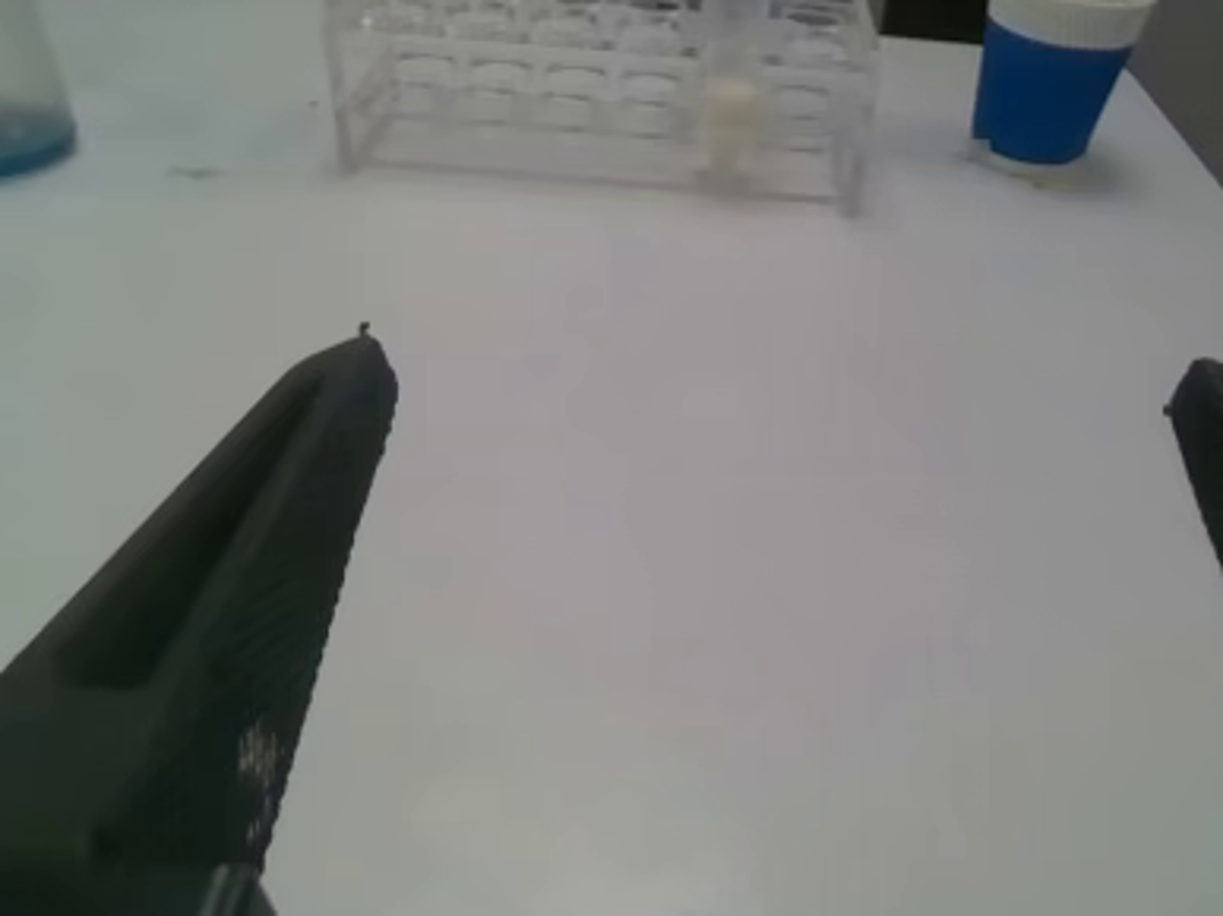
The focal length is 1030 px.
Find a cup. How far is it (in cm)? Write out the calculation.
Location: (1072, 4)
Edges: (984, 54), (1116, 72)
Size in the image = √((1116 - 984)² + (72 - 54)²) = 133 px
Physical size ≈ 6.1 cm
Distance from the camera = focal length × physical size / size in the image = 1030 × 6.1 / 133 = 47.2 cm
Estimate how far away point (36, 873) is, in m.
0.06
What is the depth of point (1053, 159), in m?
0.51
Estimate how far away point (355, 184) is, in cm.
45.9
